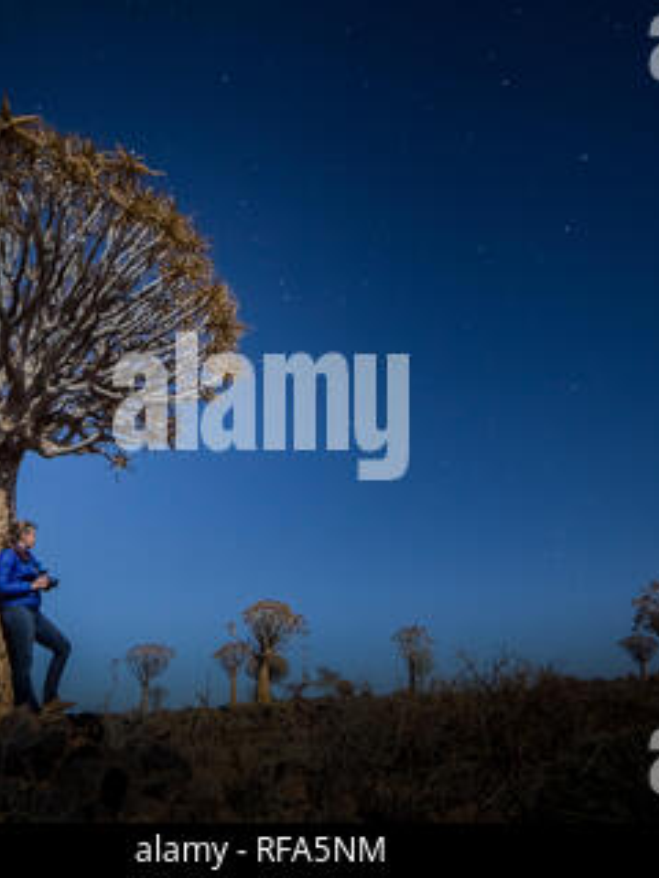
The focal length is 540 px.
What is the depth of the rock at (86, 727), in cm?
508.2
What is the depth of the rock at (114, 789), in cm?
358.2
